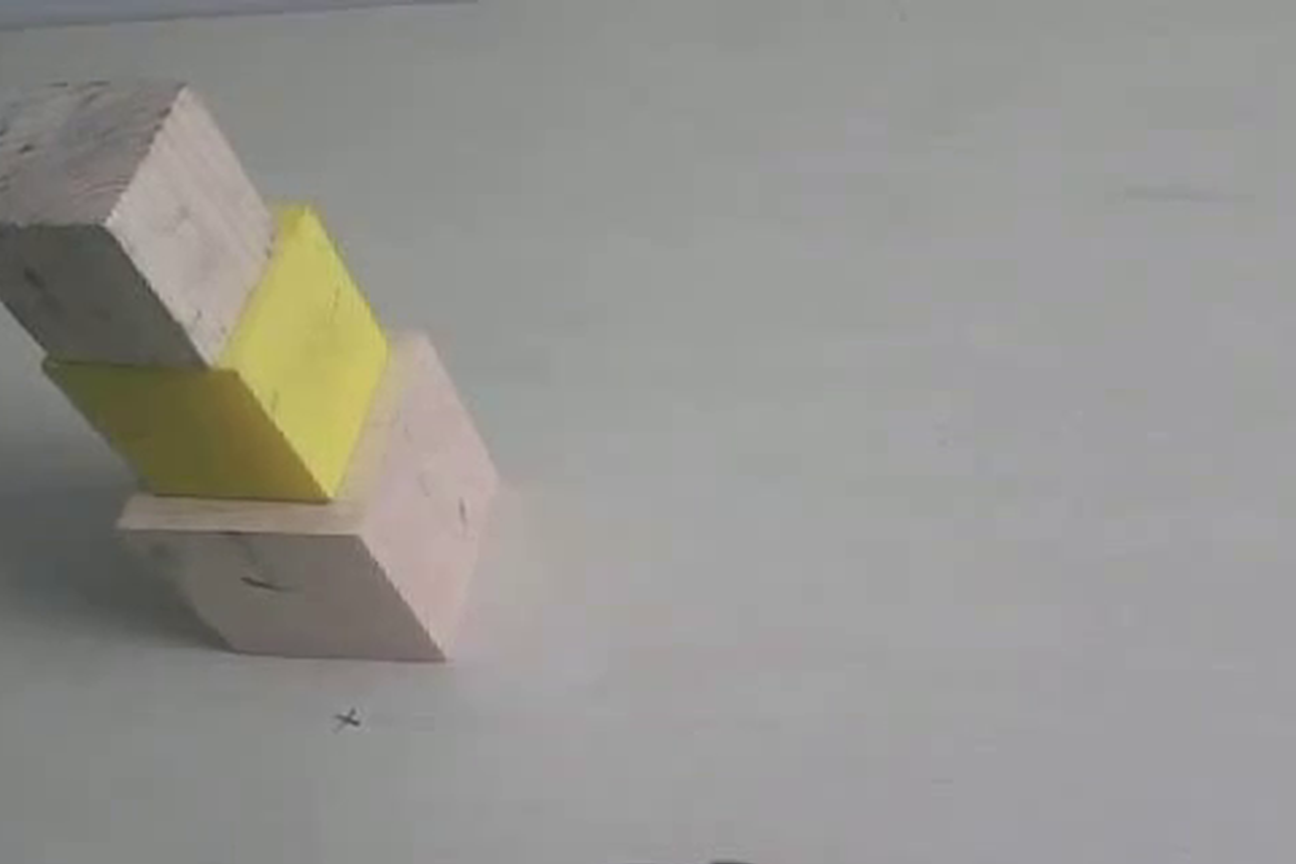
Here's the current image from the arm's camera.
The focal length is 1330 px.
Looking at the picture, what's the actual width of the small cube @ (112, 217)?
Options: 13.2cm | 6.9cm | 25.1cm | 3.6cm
6.9cm
